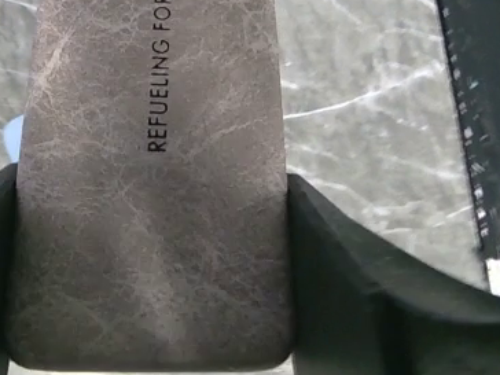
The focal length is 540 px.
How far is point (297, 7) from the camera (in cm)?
34.0
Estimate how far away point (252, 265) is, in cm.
11.9
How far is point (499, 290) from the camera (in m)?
0.332
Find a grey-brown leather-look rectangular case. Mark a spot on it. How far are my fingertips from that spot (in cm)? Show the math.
Where the fingertips would meet: pixel (162, 181), depth ≈ 14.9 cm
Grey-brown leather-look rectangular case: pixel (153, 257), depth ≈ 11.7 cm
Forward = object depth - fingertip depth = 11.7 - 14.9 = -3.2 cm
Right of the fingertips ≈ -0.1 cm
Down from the fingertips ≈ 1.3 cm
Distance = √(forward² + right² + down²) = √((-3.2)² + (-0.1)² + 1.3²) = 3.5 cm
